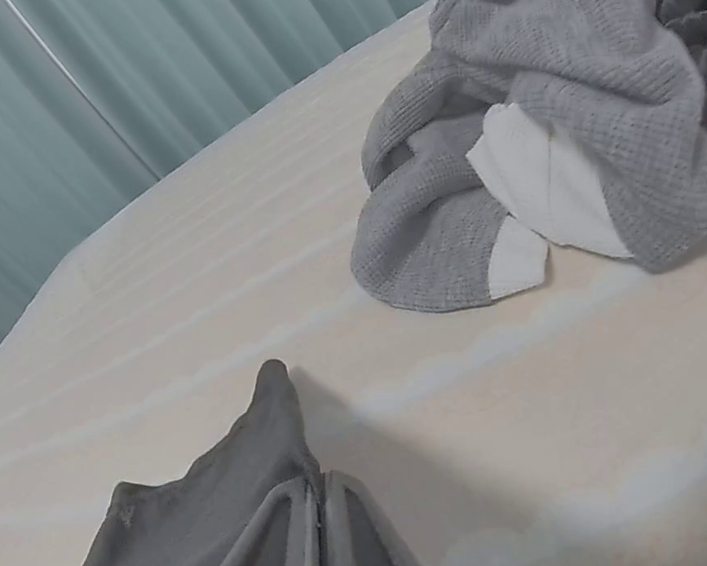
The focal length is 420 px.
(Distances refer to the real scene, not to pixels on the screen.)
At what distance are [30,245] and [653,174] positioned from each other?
209.1 centimetres

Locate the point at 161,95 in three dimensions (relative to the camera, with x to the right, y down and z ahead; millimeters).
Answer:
(-637, -630, 1249)

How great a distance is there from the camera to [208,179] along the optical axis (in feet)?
2.36

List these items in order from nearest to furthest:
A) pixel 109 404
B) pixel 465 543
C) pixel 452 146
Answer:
pixel 465 543
pixel 452 146
pixel 109 404

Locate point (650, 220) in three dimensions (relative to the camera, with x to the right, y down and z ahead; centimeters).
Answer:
(10.9, -2.1, 13.7)

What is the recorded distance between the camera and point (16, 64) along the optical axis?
1.10 m

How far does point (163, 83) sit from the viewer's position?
1.23 m

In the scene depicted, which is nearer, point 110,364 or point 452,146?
point 452,146

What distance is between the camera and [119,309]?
1.559ft

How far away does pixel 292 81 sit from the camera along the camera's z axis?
1260mm

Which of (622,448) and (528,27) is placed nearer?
(622,448)

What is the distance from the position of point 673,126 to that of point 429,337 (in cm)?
13.1

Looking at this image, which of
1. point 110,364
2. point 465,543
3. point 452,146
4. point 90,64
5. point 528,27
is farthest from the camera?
point 90,64

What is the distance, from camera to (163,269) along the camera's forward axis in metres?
0.49

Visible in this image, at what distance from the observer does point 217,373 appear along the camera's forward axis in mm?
264

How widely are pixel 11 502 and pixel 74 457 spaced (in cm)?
10.4

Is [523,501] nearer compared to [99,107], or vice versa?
[523,501]

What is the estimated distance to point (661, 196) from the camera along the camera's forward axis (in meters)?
0.13

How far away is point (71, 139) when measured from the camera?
1296 millimetres

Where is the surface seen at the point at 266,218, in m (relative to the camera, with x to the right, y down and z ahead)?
(-0.086, -0.065, 0.411)

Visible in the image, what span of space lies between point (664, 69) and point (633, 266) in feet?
0.25

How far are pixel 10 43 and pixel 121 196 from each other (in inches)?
28.00

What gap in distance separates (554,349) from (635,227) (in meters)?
0.06
